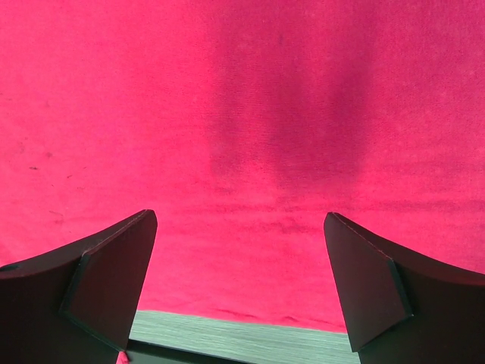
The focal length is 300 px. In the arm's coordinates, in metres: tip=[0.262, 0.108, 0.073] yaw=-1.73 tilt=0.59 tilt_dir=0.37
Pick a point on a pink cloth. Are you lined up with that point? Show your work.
Pink cloth: pixel (250, 114)
Going straight down, the gripper lands at: (267, 178)
Error right in the image ≈ -0.013 m
Error up in the image ≈ 0.042 m
Image right, in the arm's axes = (cos(yaw), sin(yaw)) = (cos(-1.73), sin(-1.73)) = (-0.159, -0.987)
Image up, in the arm's axes = (-sin(yaw), cos(yaw)) = (0.987, -0.159)
Move = error right × image right + error up × image up = -0.013 × (-0.159, -0.987) + 0.042 × (0.987, -0.159) = (0.044, 0.006) m
Target = tip + move = (0.262, 0.108) + (0.044, 0.006) = (0.306, 0.114) m
Distance to move = √(0.044² + 0.006²) = 0.044 m
Lined up (within 0.02 m)? 0.044 ≥ 0.02, so no
